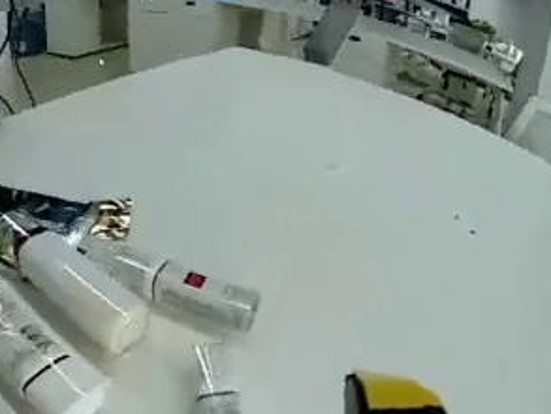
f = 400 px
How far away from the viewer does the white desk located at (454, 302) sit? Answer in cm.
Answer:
38.3 centimeters.
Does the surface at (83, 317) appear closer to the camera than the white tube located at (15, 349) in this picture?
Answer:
No.
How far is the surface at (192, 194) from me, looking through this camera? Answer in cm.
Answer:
44.4 centimeters.
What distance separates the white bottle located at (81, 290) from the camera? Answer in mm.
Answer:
252 millimeters.
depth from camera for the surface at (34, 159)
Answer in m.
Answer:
0.444 meters.
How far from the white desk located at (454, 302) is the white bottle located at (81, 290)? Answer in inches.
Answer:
14.1 inches.
